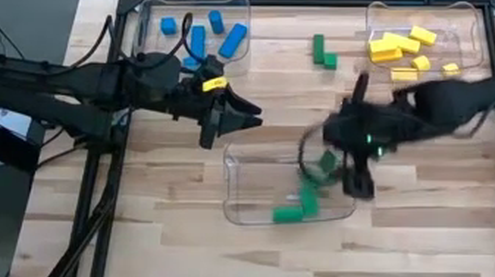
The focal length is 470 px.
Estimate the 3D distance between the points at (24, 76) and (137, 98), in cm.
16.5
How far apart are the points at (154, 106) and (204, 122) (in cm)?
10.5
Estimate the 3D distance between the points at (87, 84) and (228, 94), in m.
0.23
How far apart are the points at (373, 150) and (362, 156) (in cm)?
2.7
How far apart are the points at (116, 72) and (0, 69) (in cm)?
16.3
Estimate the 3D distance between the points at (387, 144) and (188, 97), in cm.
32.6
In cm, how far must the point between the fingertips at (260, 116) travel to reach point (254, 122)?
2.5
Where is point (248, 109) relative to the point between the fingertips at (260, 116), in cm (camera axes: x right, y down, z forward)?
-2.2, -1.2, 0.9
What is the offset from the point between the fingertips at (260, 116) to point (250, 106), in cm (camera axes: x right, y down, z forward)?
-1.9, -1.8, 0.7
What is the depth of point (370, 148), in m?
0.74
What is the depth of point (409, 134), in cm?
65.4
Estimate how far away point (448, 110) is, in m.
0.65
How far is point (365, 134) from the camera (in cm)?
64.2
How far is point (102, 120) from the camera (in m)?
0.92
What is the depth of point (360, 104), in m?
0.66
